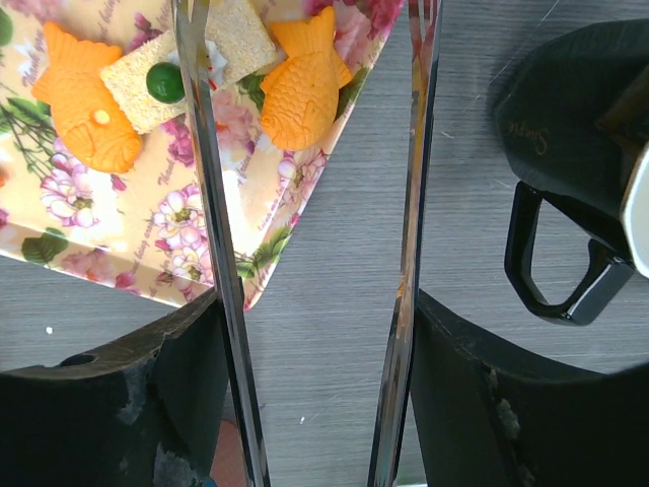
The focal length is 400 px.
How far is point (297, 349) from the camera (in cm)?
27.3
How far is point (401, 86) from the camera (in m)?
0.199
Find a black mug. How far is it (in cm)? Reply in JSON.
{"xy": [571, 114], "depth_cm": 13.8}
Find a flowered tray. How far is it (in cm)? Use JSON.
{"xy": [127, 232], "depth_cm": 21.7}
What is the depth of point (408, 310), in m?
0.131
